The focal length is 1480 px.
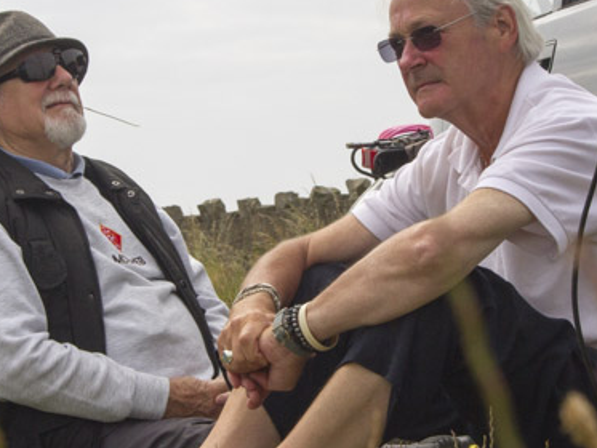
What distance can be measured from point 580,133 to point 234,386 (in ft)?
3.40

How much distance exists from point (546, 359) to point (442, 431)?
390 millimetres

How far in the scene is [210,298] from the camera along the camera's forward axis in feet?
15.4

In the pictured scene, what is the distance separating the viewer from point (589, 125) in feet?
11.1

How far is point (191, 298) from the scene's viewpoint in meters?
4.45

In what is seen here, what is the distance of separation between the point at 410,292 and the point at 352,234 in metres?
0.96

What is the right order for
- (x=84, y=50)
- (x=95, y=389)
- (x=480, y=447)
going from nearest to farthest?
(x=480, y=447)
(x=95, y=389)
(x=84, y=50)

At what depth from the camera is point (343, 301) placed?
125 inches

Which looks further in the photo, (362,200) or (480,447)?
(362,200)

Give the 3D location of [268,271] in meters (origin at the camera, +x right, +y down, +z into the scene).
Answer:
(-0.08, 0.12, 3.84)

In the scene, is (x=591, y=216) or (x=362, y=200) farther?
(x=362, y=200)

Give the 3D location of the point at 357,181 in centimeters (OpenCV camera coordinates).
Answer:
(51, -37, 1290)

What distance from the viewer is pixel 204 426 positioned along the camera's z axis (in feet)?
12.9

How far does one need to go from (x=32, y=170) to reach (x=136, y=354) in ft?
2.22

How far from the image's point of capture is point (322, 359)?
3.50 metres

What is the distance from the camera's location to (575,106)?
3.46 m

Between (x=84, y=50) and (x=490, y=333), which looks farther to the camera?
(x=84, y=50)

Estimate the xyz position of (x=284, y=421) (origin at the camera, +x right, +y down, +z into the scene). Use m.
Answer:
(-0.03, 0.46, 3.49)

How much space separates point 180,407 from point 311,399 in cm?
70

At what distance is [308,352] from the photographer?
3.32 m

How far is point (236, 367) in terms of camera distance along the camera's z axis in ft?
11.2

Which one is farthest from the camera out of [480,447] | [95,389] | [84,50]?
[84,50]

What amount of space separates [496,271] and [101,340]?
116cm
